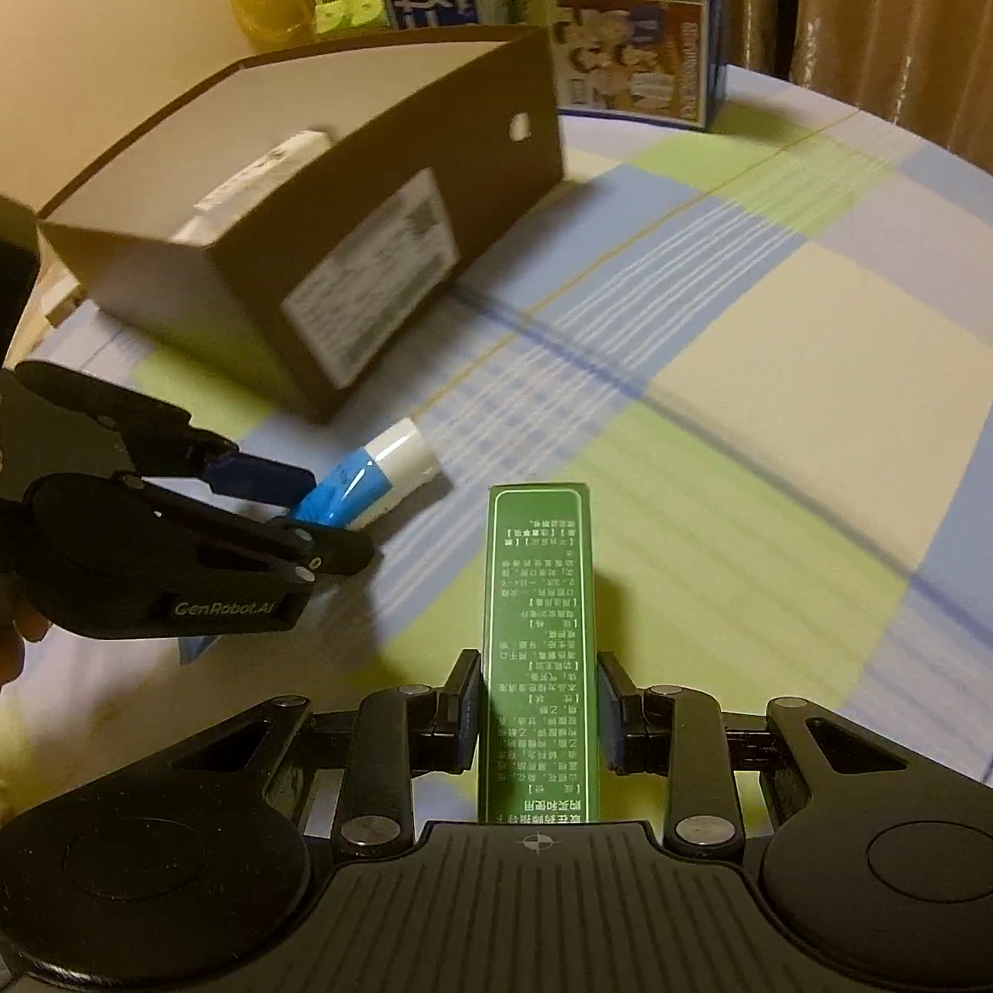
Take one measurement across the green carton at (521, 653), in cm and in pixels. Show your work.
True span ≈ 2.7 cm
Endpoints: (481, 653), (596, 653)
Apparent span = 596 - 481 = 115 px
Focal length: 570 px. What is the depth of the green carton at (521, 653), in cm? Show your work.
Depth = focal length × true span / apparent span = 570 × 2.7 / 115 = 13.4 cm
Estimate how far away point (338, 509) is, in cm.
21.6
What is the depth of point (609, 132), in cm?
37.1
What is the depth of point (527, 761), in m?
0.119
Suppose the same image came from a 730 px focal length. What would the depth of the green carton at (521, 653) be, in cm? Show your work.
Depth = focal length × true span / apparent span = 730 × 2.7 / 115 = 17.1 cm
